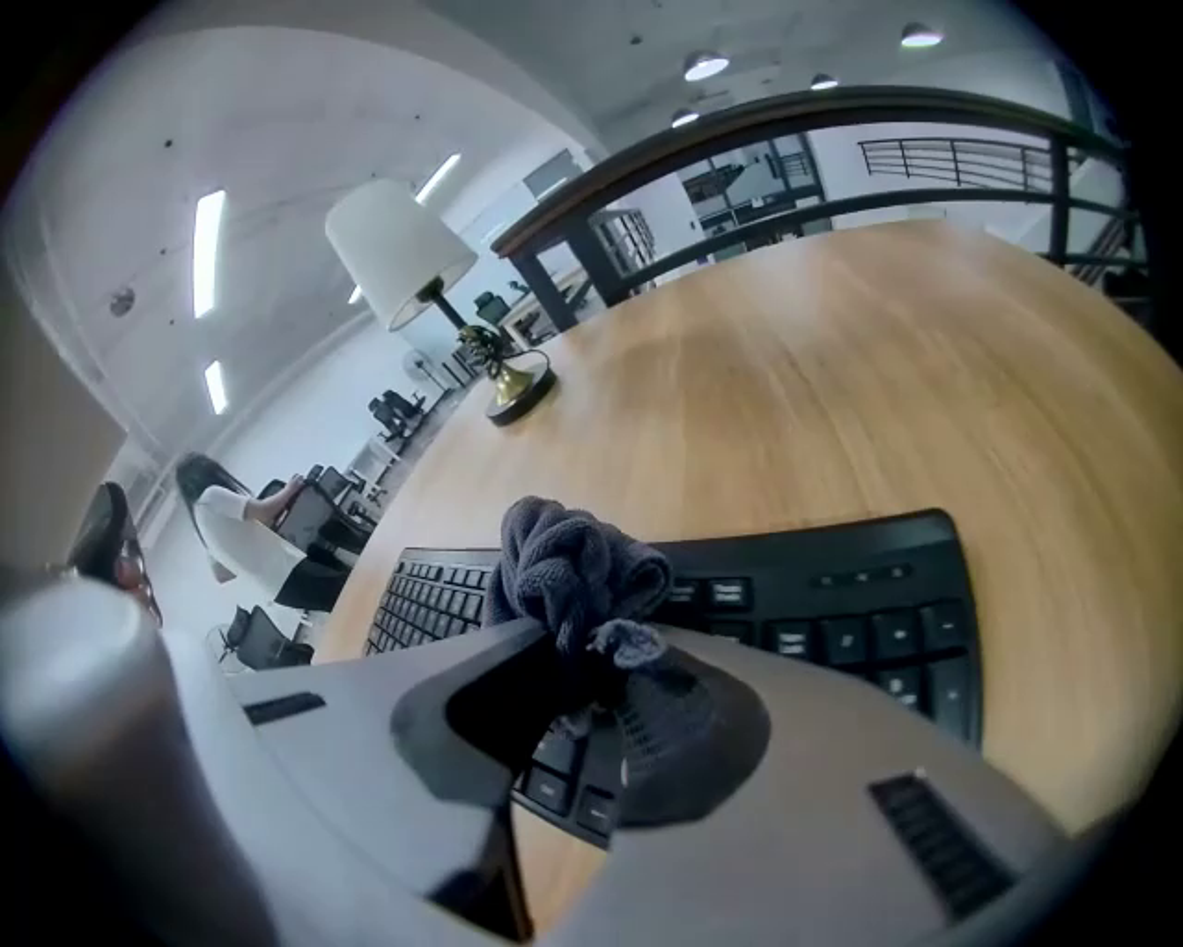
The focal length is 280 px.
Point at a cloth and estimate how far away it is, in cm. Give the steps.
Pixel: (568, 570)
Edge pixels: (568, 656), (596, 520)
Apparent size = sqrt((596 - 568)^2 + (656 - 520)^2) = 139 px
Actual size: about 4.4 cm
Depth = focal length * actual size / apparent size = 280 * 4.4 / 139 = 8.9 cm
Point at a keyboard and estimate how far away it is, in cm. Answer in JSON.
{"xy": [836, 600], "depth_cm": 7.6}
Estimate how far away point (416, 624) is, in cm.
19.2
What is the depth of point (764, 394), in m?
0.176
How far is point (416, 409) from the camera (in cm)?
507.4
